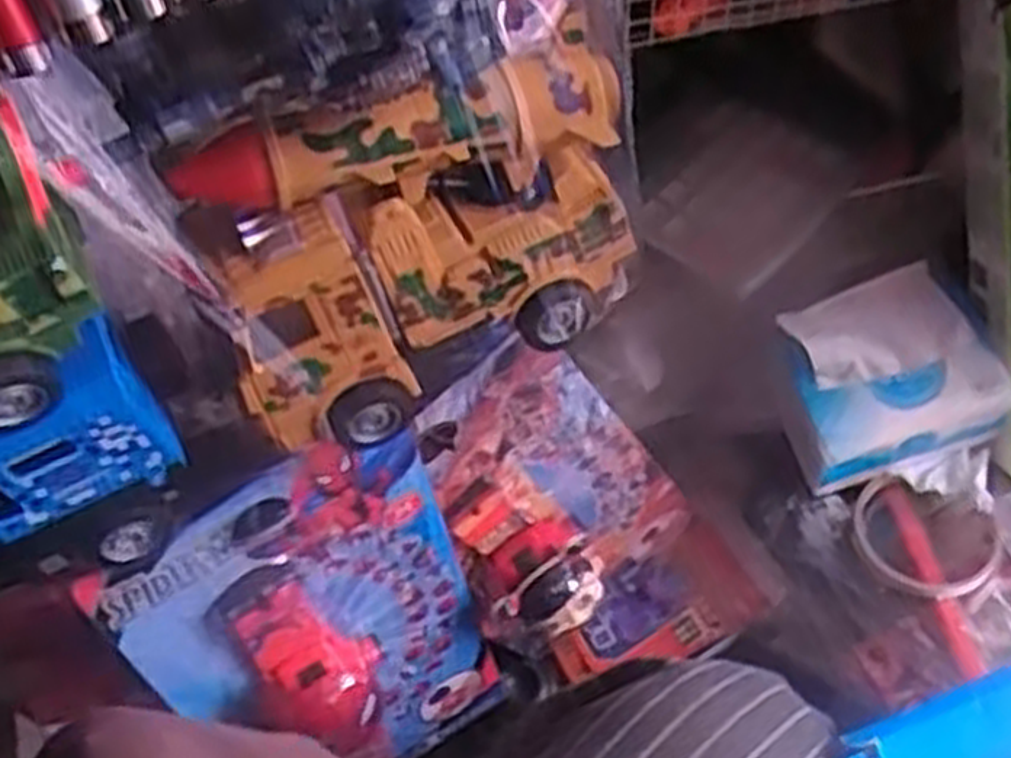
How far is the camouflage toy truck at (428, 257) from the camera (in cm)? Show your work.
Edge pixels: (191, 243), (623, 98)
True size ~ 15.4 cm
Size in the image = sqrt((623 - 191)**2 + (243 - 98)**2) = 456 px
Focal length ~ 1160 px
Distance from the camera = focal length * true size / size in the image = 1160 * 15.4 / 456 = 39.2 cm
